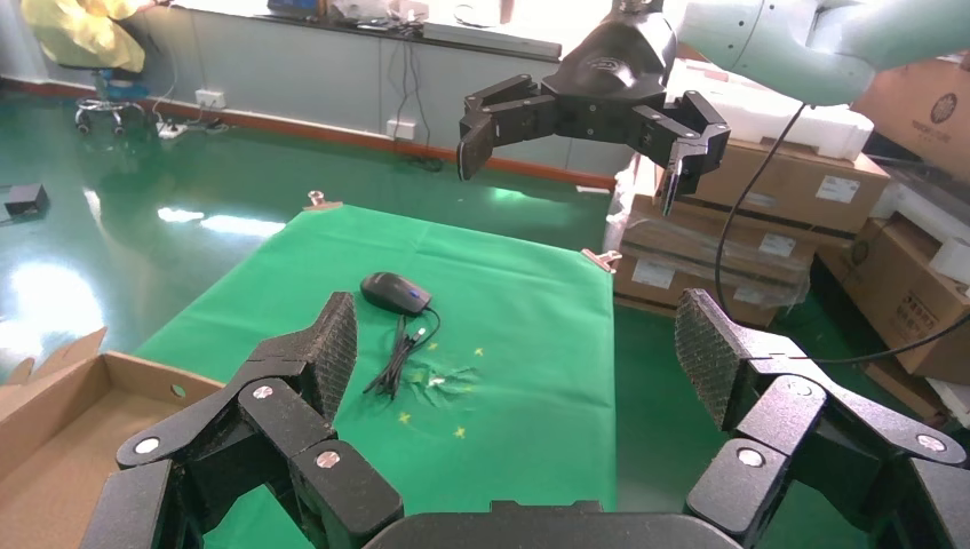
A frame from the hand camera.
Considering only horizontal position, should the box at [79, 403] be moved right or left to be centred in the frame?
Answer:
right
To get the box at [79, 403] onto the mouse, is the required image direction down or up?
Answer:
up
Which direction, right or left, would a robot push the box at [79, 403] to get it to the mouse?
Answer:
right
